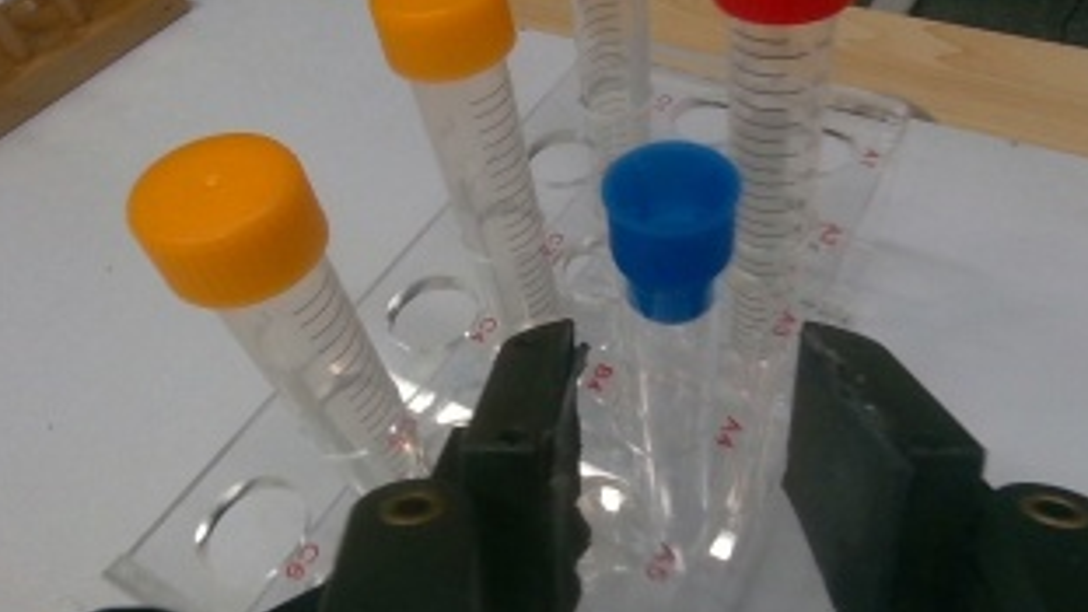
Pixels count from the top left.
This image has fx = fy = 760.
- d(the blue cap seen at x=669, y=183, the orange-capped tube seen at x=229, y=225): 0.05 m.
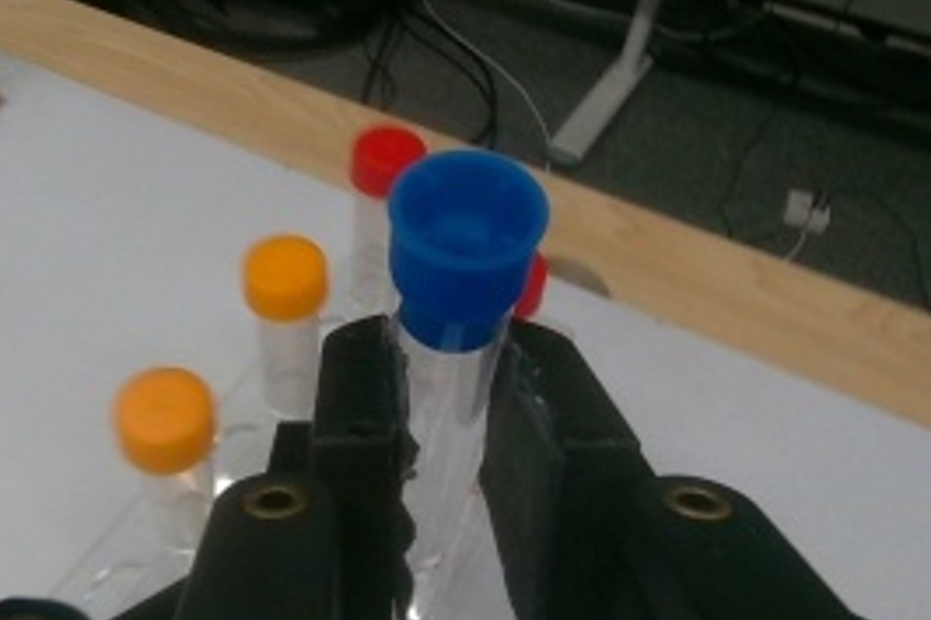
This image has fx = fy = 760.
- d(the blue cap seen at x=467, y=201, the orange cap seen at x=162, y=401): 0.10 m.
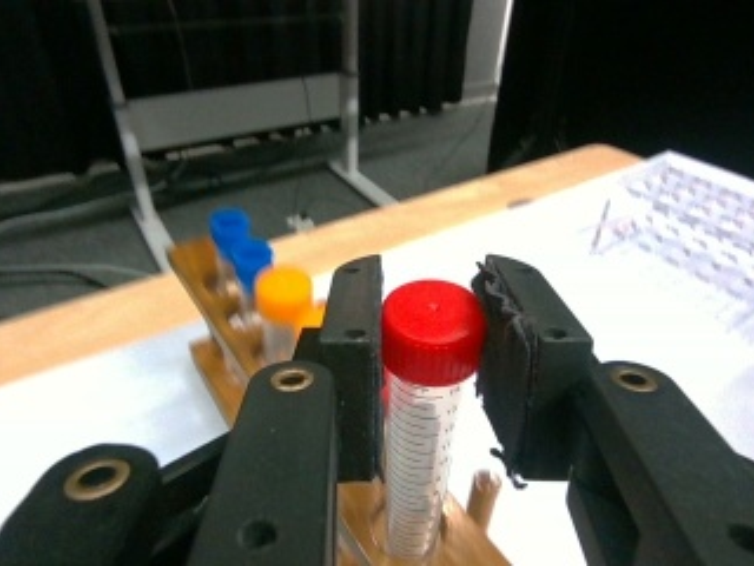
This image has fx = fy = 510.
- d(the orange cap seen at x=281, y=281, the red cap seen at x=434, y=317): 0.10 m.
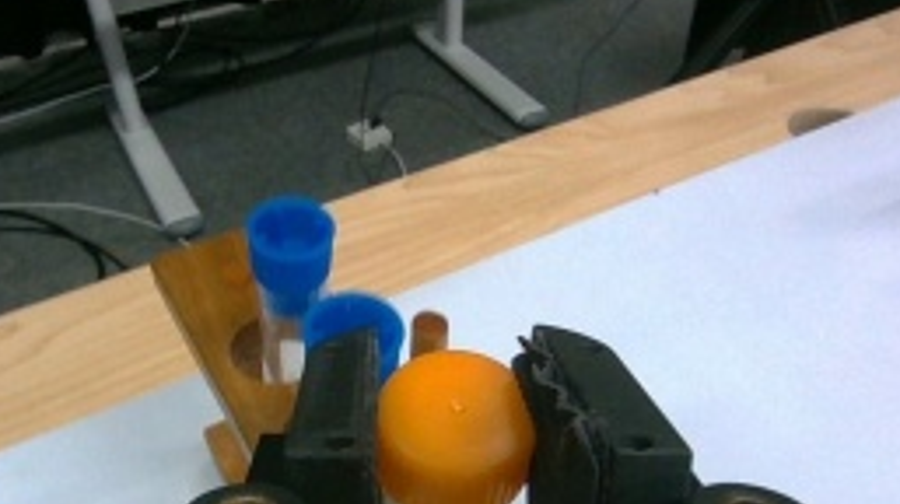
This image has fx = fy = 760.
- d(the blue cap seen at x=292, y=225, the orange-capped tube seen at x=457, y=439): 0.07 m.
